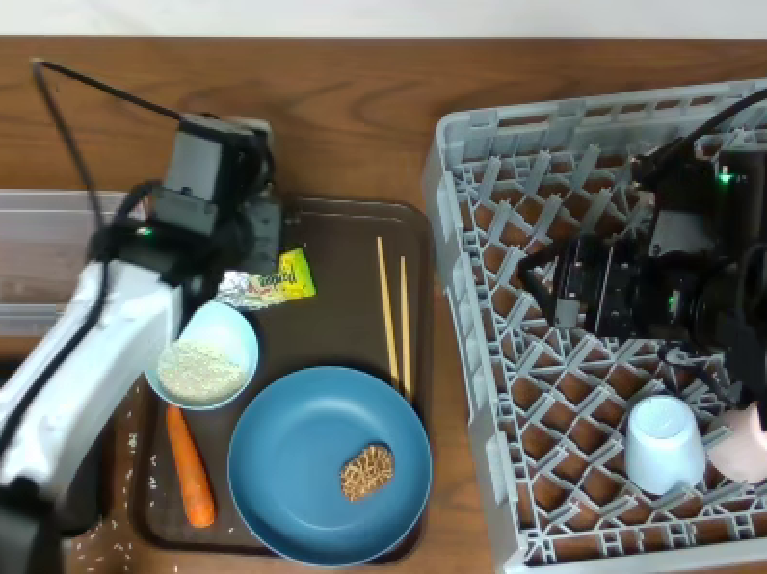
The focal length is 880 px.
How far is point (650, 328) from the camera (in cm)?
58.2
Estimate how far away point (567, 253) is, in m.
0.60
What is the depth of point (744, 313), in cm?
47.8
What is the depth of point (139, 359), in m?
0.56
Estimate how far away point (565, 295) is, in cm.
59.5
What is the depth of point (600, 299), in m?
0.58
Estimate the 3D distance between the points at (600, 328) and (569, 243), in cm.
6.1
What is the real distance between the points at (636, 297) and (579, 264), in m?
0.04
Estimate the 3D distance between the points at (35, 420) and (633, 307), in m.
0.39
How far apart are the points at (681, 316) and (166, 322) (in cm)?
32.5
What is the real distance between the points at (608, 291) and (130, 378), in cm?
31.7
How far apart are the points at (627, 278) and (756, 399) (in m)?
0.14
